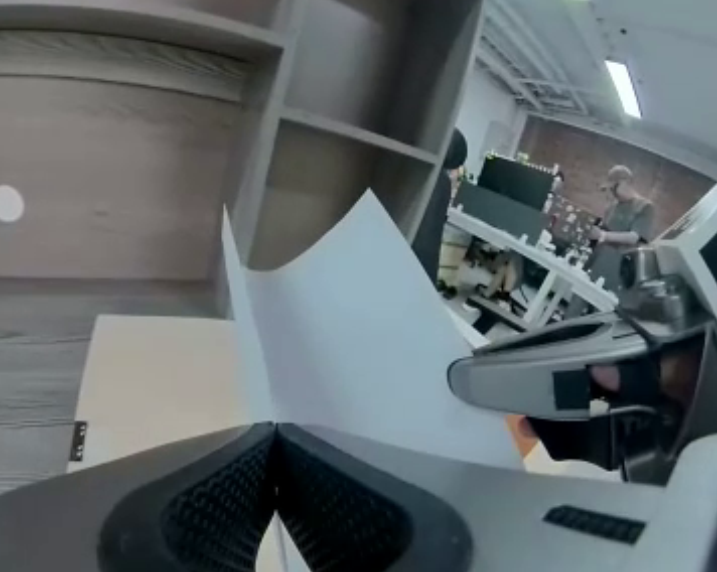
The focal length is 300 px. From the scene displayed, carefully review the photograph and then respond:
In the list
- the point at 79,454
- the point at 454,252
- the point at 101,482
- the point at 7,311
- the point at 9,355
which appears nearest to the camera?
the point at 101,482

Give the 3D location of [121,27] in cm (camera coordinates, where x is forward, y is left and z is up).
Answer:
(17.4, 20.7, 25.3)

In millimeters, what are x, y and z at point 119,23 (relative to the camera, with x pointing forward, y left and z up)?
(162, 198, 244)

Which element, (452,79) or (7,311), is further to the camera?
(452,79)

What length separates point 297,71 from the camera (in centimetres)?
36.0

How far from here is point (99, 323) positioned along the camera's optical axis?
0.252 m

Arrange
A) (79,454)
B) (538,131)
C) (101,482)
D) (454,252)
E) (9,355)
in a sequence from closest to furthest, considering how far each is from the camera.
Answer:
(101,482)
(79,454)
(9,355)
(454,252)
(538,131)

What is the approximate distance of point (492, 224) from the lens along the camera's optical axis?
237.2cm

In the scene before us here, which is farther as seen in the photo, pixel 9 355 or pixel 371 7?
pixel 371 7

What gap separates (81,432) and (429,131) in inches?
21.14

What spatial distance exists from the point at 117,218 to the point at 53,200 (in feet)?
0.299

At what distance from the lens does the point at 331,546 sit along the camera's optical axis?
0.079 metres

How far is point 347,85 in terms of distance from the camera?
41.6cm

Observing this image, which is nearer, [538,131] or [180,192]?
[180,192]

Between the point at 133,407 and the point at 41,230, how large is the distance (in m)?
0.290

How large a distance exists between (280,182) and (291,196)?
0.102ft

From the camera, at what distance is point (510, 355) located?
0.158 metres

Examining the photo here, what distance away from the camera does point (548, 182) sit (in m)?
2.049

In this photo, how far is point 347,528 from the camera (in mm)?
75

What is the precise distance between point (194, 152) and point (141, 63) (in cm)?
13.1

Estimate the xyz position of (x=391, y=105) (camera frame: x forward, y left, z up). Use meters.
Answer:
(0.472, -0.068, 0.296)

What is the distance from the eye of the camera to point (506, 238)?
2.227 metres

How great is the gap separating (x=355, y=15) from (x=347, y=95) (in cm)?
12.3
